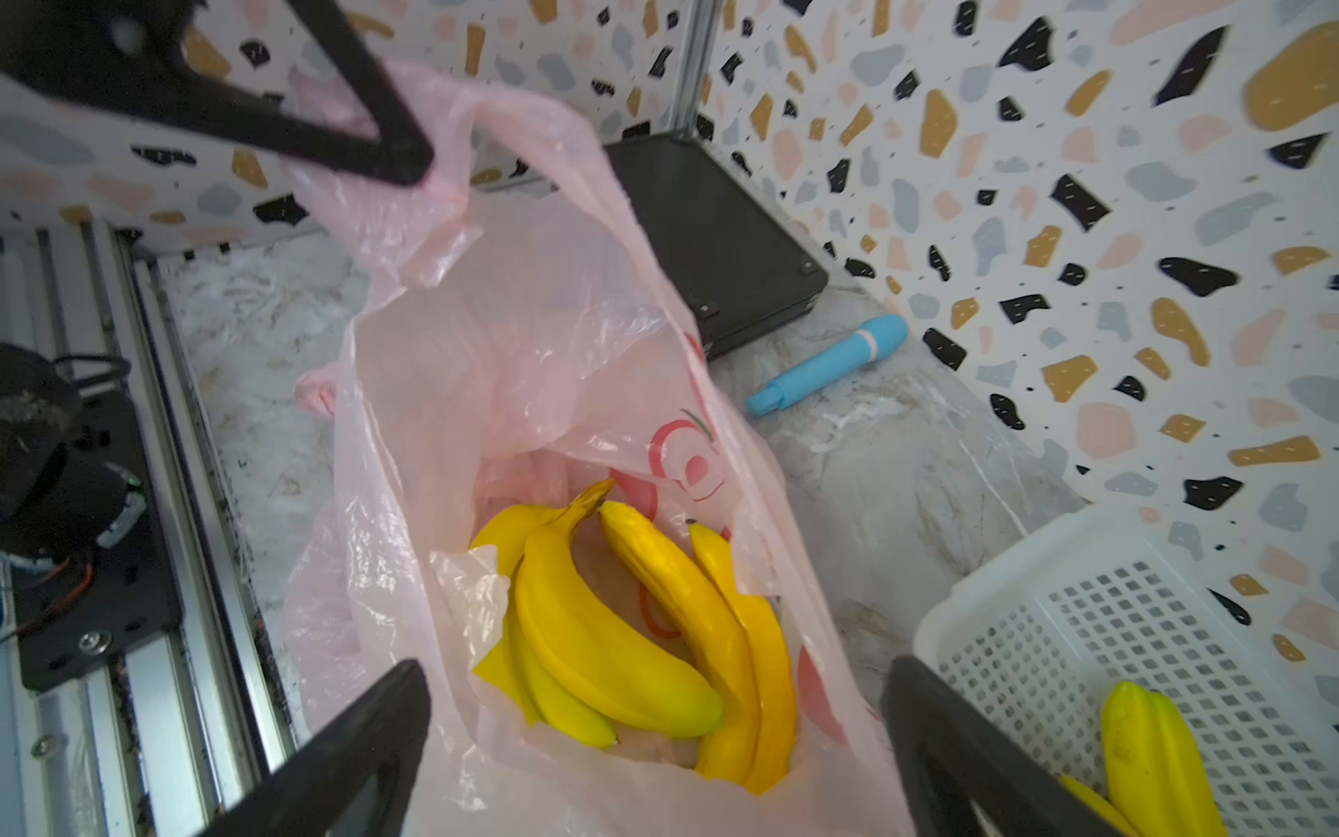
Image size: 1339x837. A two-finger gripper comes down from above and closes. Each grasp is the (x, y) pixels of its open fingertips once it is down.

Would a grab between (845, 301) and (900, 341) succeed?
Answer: No

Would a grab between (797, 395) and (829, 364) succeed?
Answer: No

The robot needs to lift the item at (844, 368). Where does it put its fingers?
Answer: [[811, 351], [848, 393]]

